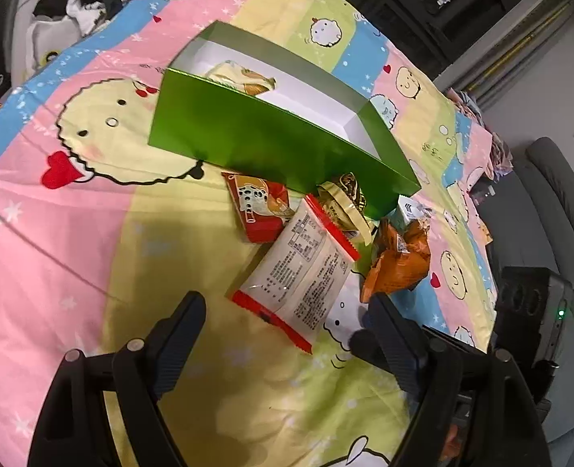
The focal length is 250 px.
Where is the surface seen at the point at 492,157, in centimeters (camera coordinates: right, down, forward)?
(78.9, -29.0, 66.9)

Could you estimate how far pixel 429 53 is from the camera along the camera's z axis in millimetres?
1025

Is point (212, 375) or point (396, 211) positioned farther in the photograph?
point (396, 211)

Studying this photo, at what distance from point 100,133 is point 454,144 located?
0.844 meters

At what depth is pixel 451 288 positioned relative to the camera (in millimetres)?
330

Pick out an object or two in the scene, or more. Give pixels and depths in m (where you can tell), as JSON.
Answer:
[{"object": "cartoon-print bedsheet", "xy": [68, 248]}, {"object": "green box", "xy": [273, 144], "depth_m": 0.183}]

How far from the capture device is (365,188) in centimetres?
23.8

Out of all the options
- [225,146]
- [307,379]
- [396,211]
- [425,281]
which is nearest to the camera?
[307,379]

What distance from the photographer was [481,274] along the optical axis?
0.503m

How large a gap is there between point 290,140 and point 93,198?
0.486 ft

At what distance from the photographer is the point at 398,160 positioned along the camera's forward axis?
0.278m

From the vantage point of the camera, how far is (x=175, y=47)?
9.86 inches

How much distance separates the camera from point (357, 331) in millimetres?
135

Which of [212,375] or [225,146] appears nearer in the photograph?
[212,375]

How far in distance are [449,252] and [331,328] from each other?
13.52 inches

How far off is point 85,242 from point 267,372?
0.445ft

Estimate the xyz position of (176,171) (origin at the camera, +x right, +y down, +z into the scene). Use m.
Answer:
(-0.086, -0.048, 0.174)

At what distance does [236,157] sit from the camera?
192 millimetres
